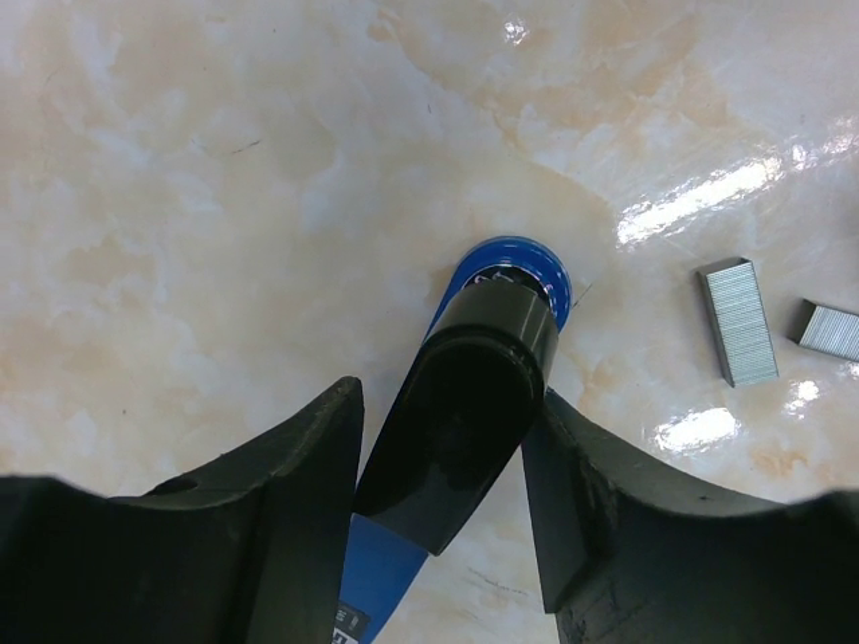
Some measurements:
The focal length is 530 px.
the short grey strip seen at (734, 307) long side: 37 millimetres
the short grey strip seen at (734, 307) camera range: 147 millimetres
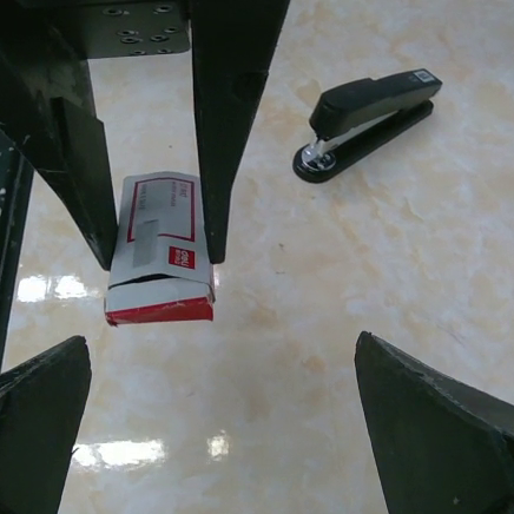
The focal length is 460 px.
the box camera range: 164 millimetres
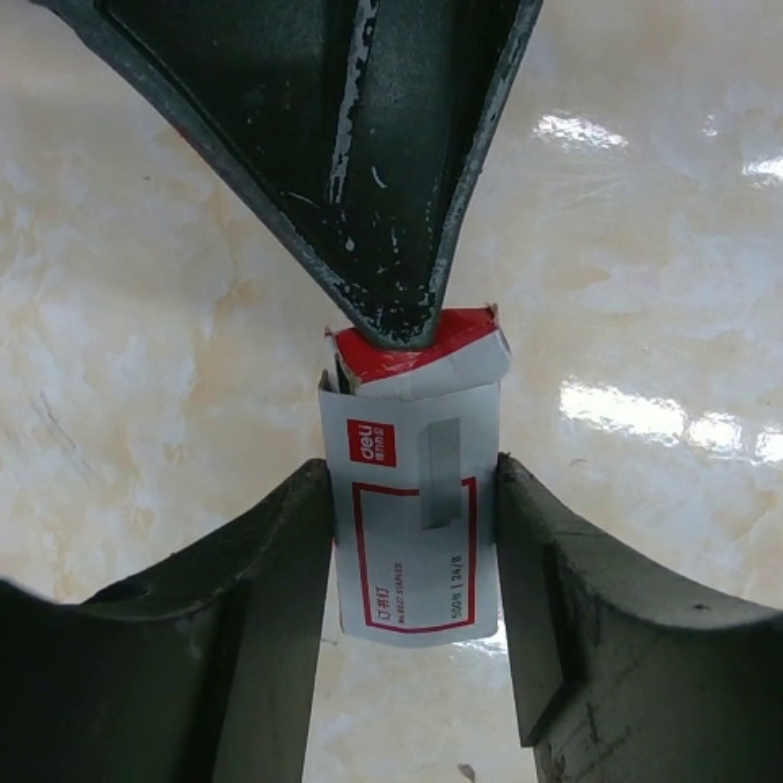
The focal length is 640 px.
the box camera range: 123 millimetres
